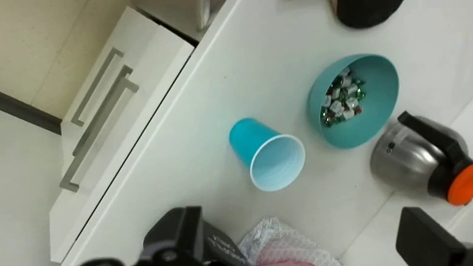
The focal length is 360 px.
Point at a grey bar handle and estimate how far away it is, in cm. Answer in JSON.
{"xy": [123, 85], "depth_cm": 65.2}
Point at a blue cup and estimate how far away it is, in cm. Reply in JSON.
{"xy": [270, 152], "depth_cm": 58.5}
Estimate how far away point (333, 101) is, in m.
0.681
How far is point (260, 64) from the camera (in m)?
0.598
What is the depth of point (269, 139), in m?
0.531
